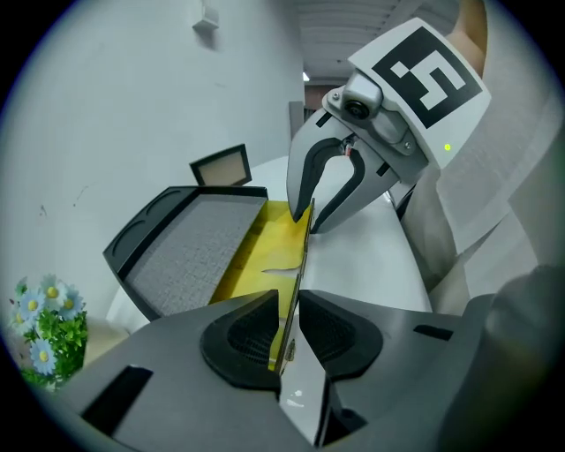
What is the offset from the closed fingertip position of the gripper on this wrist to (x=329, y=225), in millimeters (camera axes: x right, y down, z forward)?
(37, -53, 19)

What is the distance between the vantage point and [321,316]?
2.74 inches

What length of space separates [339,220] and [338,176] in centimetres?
32.9

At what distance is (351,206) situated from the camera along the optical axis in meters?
0.114

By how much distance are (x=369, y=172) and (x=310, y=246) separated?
13.7 centimetres

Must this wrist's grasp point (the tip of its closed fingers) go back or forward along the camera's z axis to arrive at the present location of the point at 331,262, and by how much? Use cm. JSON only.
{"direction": "forward", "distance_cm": 7.2}

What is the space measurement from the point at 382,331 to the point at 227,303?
0.080m

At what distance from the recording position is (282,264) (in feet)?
0.592

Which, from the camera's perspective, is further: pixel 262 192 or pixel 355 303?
pixel 262 192

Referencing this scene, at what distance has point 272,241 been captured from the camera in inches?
8.25

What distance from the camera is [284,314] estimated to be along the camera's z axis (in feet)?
0.458

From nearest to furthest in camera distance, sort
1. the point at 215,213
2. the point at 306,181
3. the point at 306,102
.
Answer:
the point at 306,181
the point at 215,213
the point at 306,102

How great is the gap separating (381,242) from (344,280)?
0.349ft

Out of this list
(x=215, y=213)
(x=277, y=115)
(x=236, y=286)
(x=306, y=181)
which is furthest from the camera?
(x=277, y=115)

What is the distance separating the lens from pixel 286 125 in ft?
3.384

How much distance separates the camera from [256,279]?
16.5 centimetres

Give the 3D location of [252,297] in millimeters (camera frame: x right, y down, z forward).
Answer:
(-22, 51, 85)

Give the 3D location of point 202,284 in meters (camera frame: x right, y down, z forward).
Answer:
(-0.078, 0.057, 0.108)

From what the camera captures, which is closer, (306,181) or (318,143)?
(318,143)

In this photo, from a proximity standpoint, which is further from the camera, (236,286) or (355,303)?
(236,286)

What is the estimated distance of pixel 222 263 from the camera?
125mm

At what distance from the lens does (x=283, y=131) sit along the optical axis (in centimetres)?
101.0

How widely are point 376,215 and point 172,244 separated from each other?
1.182ft

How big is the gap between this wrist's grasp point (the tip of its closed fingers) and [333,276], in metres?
0.082

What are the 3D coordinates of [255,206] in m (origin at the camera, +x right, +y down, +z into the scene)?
(-0.043, -0.028, 0.189)

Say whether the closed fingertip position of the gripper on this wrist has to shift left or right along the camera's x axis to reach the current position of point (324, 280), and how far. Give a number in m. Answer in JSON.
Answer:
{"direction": "right", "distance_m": 0.043}

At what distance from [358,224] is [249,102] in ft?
2.423
